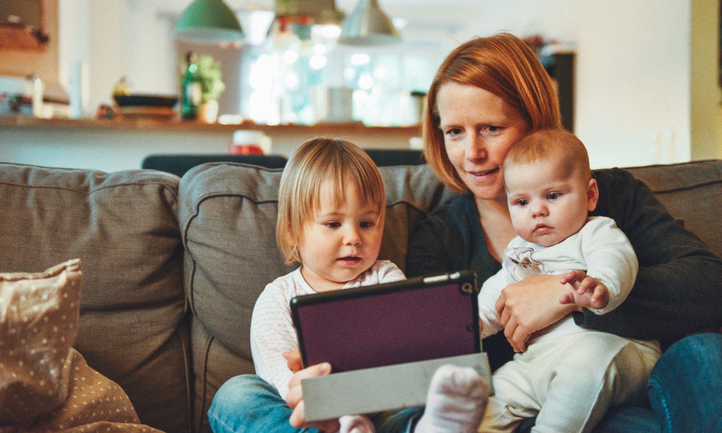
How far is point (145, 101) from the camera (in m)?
3.55
